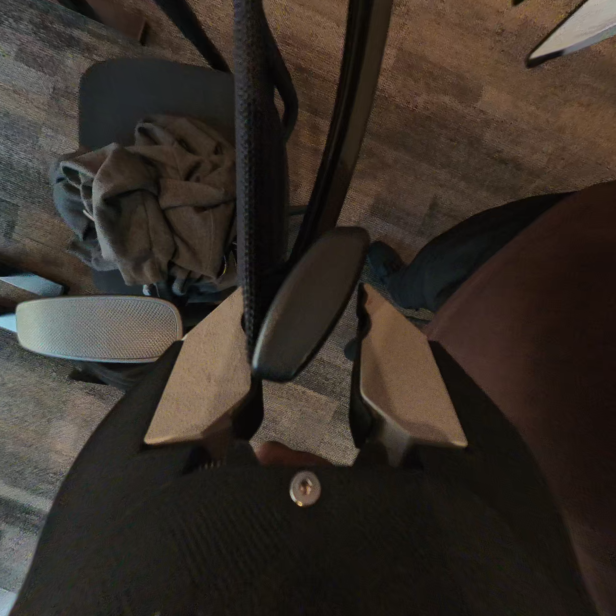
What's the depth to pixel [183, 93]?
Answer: Its depth is about 479 millimeters.
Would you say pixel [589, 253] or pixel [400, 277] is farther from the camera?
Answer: Pixel [400, 277], by depth.
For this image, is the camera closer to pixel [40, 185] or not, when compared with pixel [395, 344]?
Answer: No
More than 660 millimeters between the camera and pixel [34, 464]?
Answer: Yes
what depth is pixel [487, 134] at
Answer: That's 975 millimeters.
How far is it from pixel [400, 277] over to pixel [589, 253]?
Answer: Somewhere around 545 millimeters.
